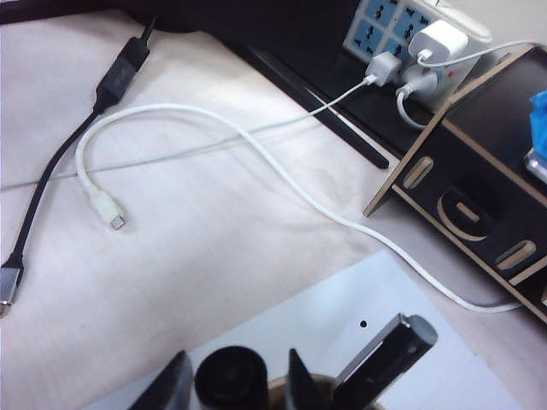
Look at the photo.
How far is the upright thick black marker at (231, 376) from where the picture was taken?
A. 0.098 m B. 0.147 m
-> A
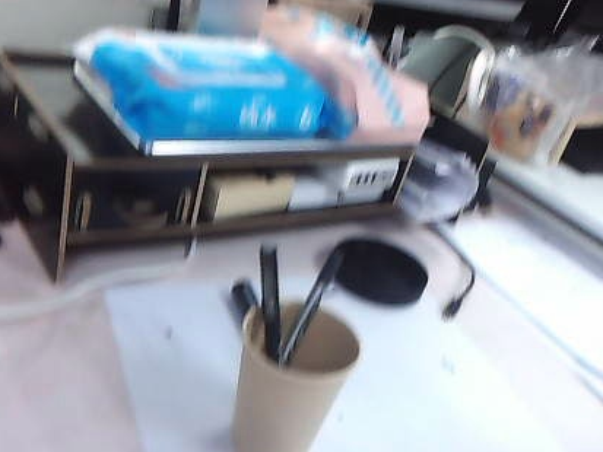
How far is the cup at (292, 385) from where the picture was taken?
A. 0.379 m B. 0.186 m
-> A
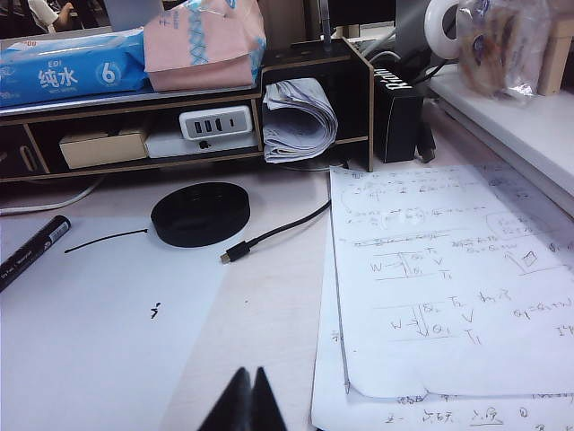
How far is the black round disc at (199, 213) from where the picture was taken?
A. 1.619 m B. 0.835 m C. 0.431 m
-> C
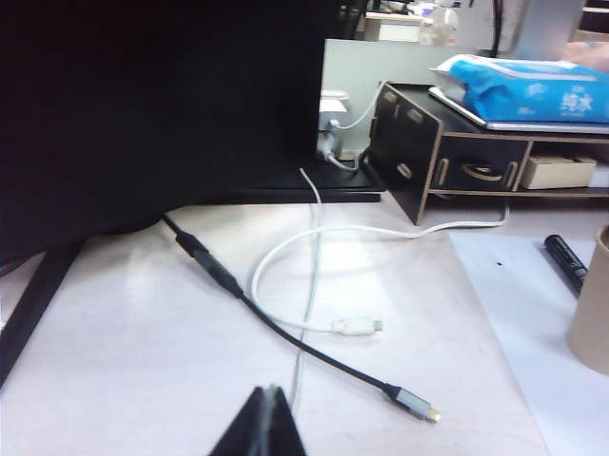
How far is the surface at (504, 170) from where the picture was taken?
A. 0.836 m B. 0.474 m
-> B
